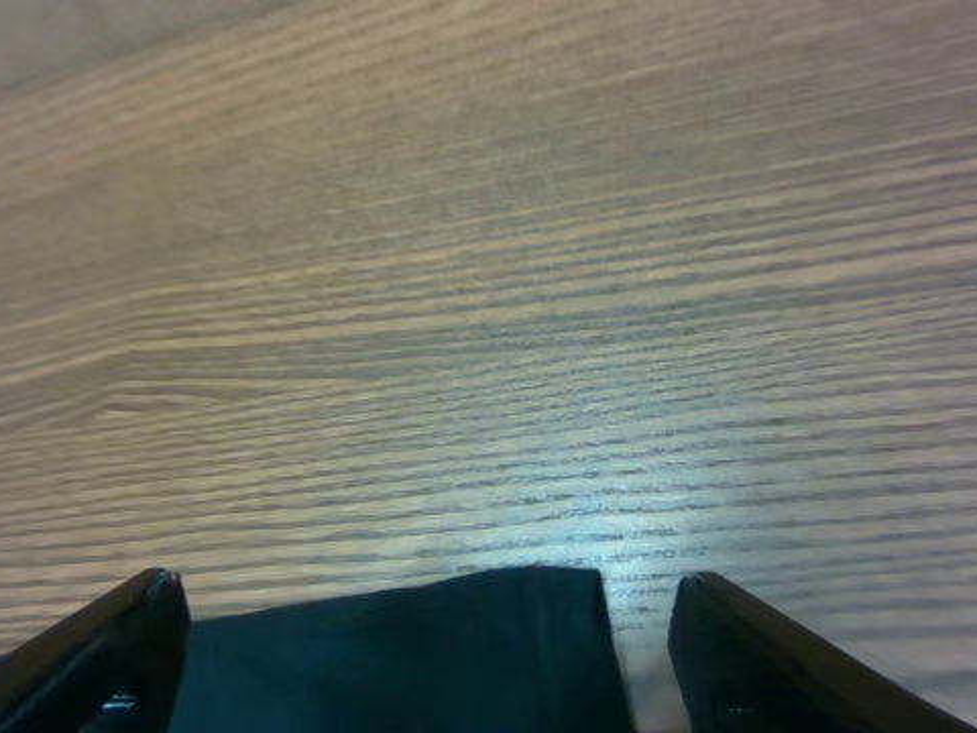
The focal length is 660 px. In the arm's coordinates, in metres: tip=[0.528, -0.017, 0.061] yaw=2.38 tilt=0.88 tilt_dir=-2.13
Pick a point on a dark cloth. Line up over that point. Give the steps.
Dark cloth: pixel (477, 652)
Going straight down, the gripper lands at: (496, 627)
Offset right in the image ≈ -0.004 m
Offset up in the image ≈ -0.006 m
Image right, in the arm's axes = (cos(yaw), sin(yaw)) = (cos(2.38), sin(2.38)) = (-0.724, 0.690)
Image up, in the arm's axes = (-sin(yaw), cos(yaw)) = (-0.690, -0.724)
Move = offset right × image right + offset up × image up = -0.004 × (-0.724, 0.690) + (-0.006) × (-0.690, -0.724) = (0.007, 0.002) m
Target = tip + move = (0.528, -0.017) + (0.007, 0.002) = (0.535, -0.015) m
Length of the move = √(0.007² + 0.002²) = 0.007 m
Lined up before moving (within 0.02 m)? 0.007 < 0.02, so yes
